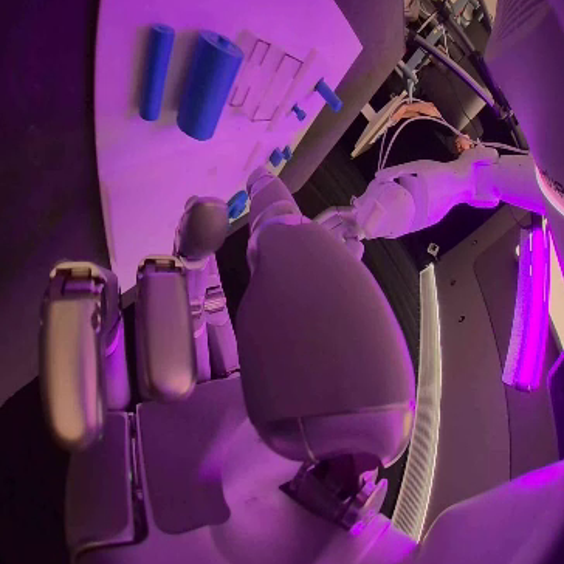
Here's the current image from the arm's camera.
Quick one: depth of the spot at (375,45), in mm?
roughly 285 mm

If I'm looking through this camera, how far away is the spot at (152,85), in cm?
roughly 8.0 cm

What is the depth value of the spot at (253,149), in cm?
roughly 27.2 cm

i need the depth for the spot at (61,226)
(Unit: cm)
roughly 10.1 cm

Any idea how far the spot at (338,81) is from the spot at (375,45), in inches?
roughly 4.8 in

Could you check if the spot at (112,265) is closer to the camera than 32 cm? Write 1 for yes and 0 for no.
1

